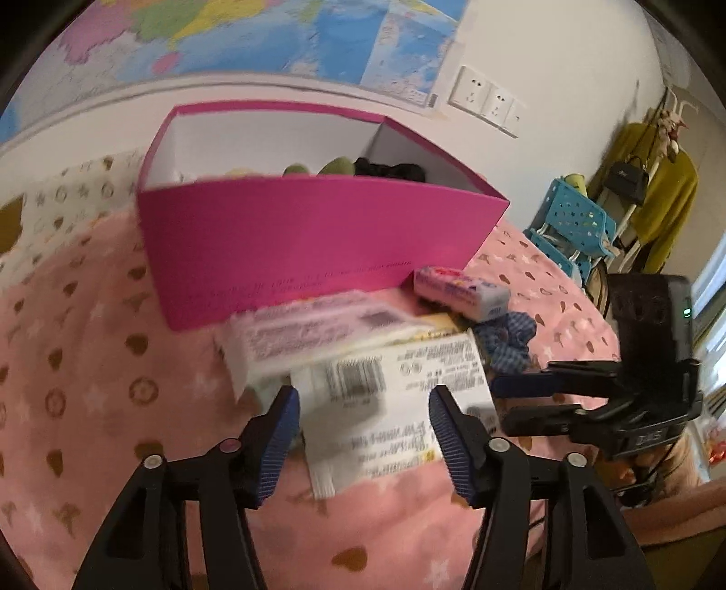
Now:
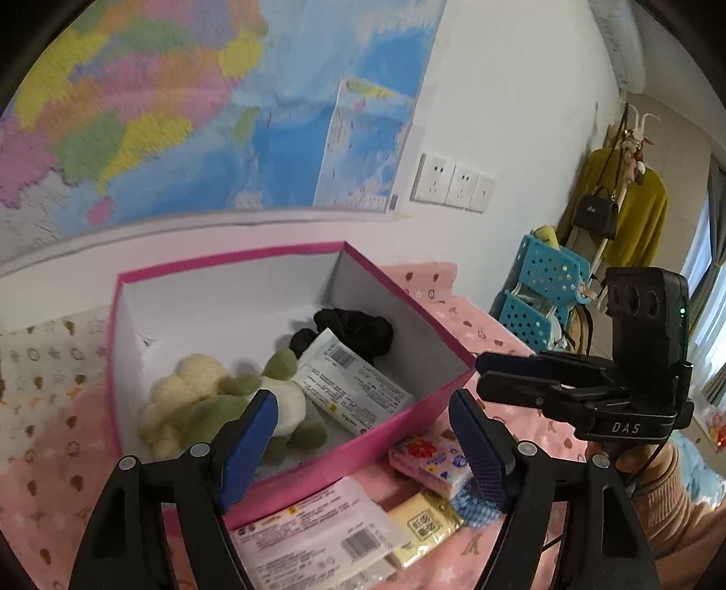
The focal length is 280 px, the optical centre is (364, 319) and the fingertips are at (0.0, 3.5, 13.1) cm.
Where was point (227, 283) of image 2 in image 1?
[274, 127]
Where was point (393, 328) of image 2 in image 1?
[424, 172]
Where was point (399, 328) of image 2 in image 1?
[430, 172]
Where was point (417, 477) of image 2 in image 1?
[442, 299]
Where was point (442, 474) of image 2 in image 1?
[471, 287]
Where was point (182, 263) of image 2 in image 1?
[235, 102]
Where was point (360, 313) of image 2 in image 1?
[394, 166]
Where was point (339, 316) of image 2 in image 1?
[373, 166]
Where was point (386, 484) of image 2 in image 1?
[410, 307]
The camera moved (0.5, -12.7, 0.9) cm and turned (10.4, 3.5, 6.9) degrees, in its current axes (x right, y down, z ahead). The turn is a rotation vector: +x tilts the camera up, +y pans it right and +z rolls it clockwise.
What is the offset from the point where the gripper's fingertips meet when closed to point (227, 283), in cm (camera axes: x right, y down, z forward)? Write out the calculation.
Match in image 1: (274, 127)
Lens distortion: too large to triangulate
Depth: about 29.9 cm
Right of the camera: about -16.1 cm
Down from the camera: about -4.2 cm
Offset = (right, down, depth) - fingertips = (-16.1, -4.2, 29.9) - (0.0, 3.5, 13.1) = (-16.1, -7.7, 16.8) cm
Would the fingertips close on that exact spot? no
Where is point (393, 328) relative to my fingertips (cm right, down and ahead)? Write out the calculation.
Match in image 1: (424, 172)
Lens distortion: too large to triangulate
Depth: about 33.2 cm
Right of the camera = (x - centre x) * depth / focal length = (393 - 364) * 33.2 / 280 = 3.4 cm
Down from the camera = (y - centre y) * depth / focal length = (328 - 319) * 33.2 / 280 = 1.1 cm
Offset = (right, down, depth) - fingertips = (3.4, 1.1, 33.2) - (0.0, 3.5, 13.1) = (3.4, -2.4, 20.1) cm
Would the fingertips close on that exact spot? no
